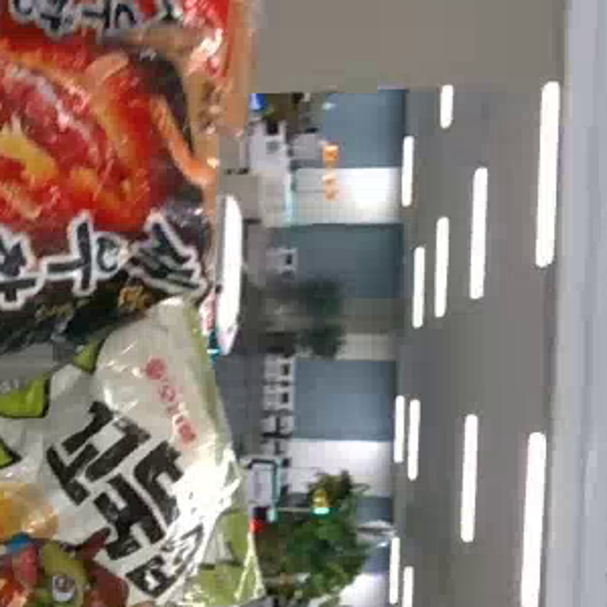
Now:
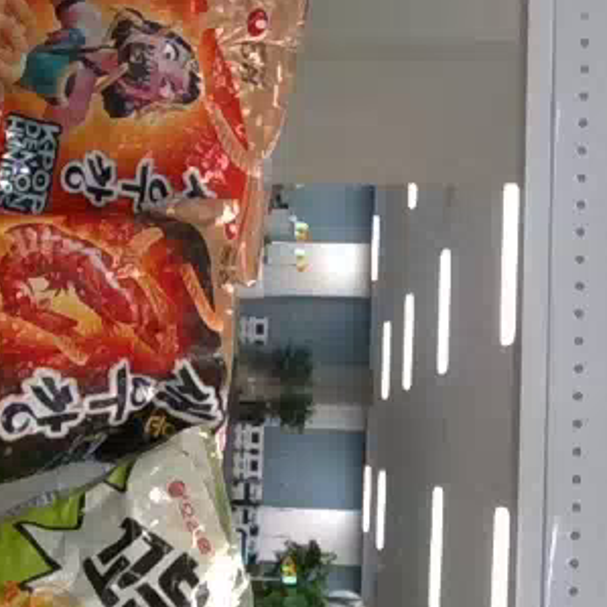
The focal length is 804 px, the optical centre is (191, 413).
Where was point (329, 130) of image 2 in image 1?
[354, 28]
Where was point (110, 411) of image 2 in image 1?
[74, 277]
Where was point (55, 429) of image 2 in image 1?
[10, 298]
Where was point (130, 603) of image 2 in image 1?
[103, 498]
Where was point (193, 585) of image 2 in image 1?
[175, 479]
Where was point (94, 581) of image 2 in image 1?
[59, 473]
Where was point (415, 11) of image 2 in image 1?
out of view
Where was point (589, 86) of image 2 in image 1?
out of view
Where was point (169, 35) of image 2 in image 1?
out of view
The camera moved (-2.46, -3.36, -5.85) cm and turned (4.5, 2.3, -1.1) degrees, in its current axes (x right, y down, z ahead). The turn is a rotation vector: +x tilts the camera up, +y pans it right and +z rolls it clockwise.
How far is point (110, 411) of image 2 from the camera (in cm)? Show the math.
Same point in image 1: (74, 277)
Lens distortion: small
With the camera's turn undone = (74, 277) rotated by (-4.5, -2.3, 1.1) degrees = (44, 338)
Disparity in y = 338 - 411 = -73 px
Pixels from centre = 338 - 413 = -75 px
Depth = (focal length * move down - pixels from centre * move ahead) / disparity = (804 * (-3.36) - (-75) * (-5.85)) / (-73) = (-2701.44 - 438.75) / (-73) = -3140.19 / (-73) = 43.0 cm
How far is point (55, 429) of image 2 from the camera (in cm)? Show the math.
Same point in image 1: (10, 298)
Lens distortion: small
With the camera's turn undone = (10, 298) rotated by (-4.5, -2.3, 1.1) degrees = (-21, 357)
Disparity in x = -21 - 55 = -76 px
Pixels from centre = -21 - 191 = -212 px
Depth = (focal length * move right - pixels from centre * move ahead) / disparity = (804 * (-2.46) - (-212) * (-5.85)) / (-76) = (-1977.84 - 1240.2) / (-76) = -3218.04 / (-76) = 42.3 cm
